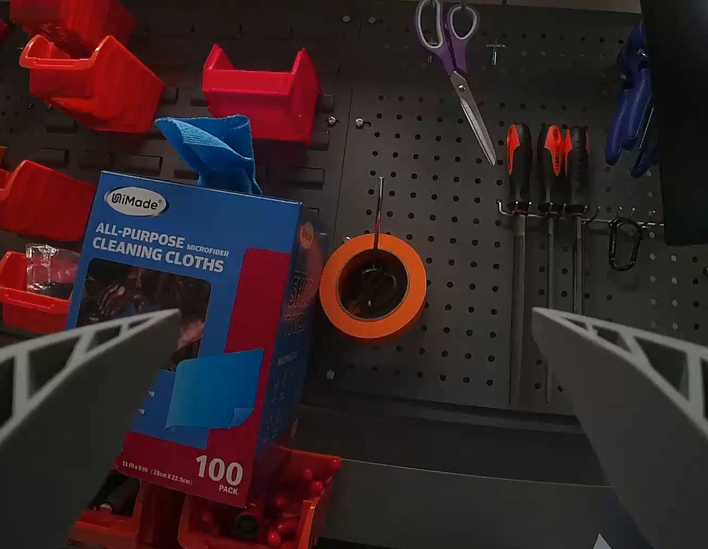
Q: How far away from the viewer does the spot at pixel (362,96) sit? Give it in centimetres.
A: The depth is 64.2 centimetres.
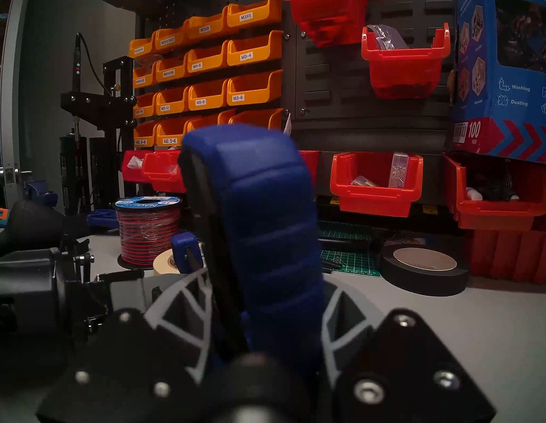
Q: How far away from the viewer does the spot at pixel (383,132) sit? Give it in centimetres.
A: The depth is 45.0 centimetres.
